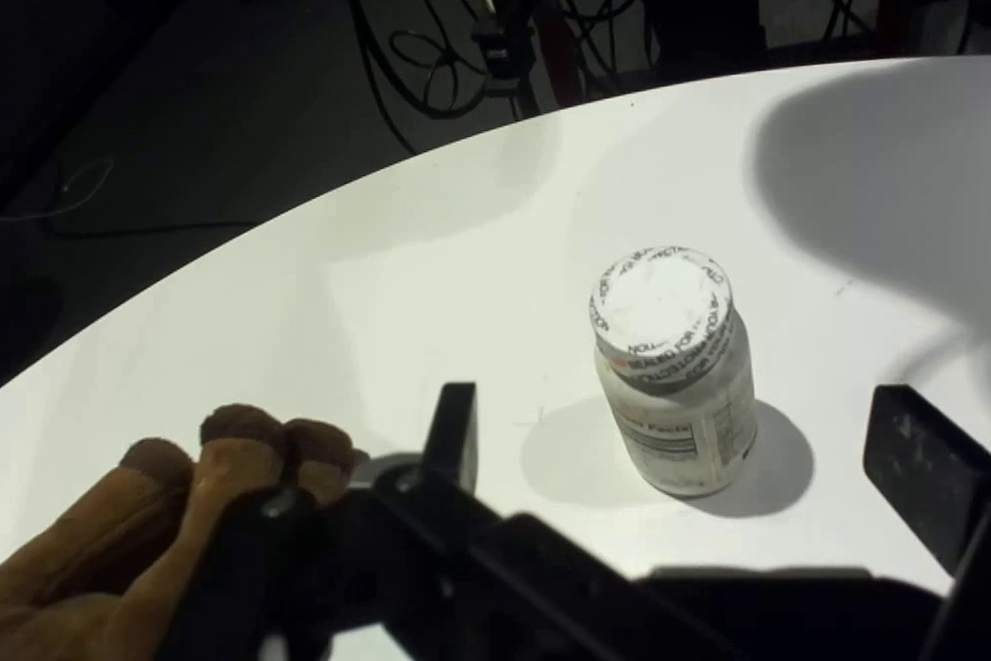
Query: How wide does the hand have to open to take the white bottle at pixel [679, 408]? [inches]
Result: Approximately 1.8 in
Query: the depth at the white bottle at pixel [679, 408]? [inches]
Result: Approximately 8.1 in
